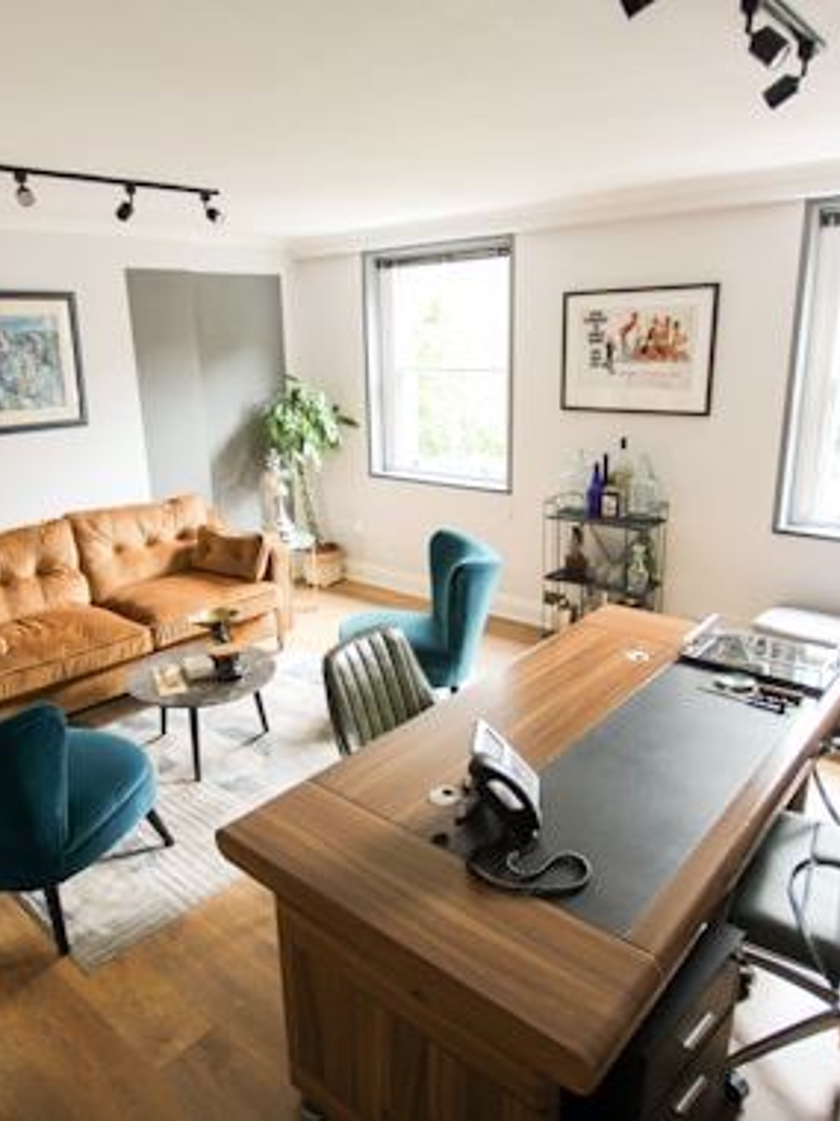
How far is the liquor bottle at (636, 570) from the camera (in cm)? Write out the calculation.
Endpoints: (635, 538), (638, 597)
Actual size ≈ 32.1 cm
Size in pixels = √((638 - 635)² + (597 - 538)²) = 59 px
Focal length ≈ 780 px
Depth = focal length × actual size / size in pixels = 780 × 32.1 / 59 = 424.4 cm
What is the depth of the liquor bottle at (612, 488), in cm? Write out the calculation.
Endpoints: (609, 453), (608, 517)
Actual size ≈ 35.1 cm
Size in pixels = √((609 - 608)² + (517 - 453)²) = 64 px
Depth = focal length × actual size / size in pixels = 780 × 35.1 / 64 = 427.8 cm
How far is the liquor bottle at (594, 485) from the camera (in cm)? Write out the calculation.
Endpoints: (598, 460), (592, 516)
Actual size ≈ 31.4 cm
Size in pixels = √((598 - 592)² + (516 - 460)²) = 56 px
Depth = focal length × actual size / size in pixels = 780 × 31.4 / 56 = 437.4 cm
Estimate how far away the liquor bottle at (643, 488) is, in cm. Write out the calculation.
Endpoints: (646, 454), (644, 515)
Actual size ≈ 33.4 cm
Size in pixels = √((646 - 644)² + (515 - 454)²) = 61 px
Depth = focal length × actual size / size in pixels = 780 × 33.4 / 61 = 427.1 cm
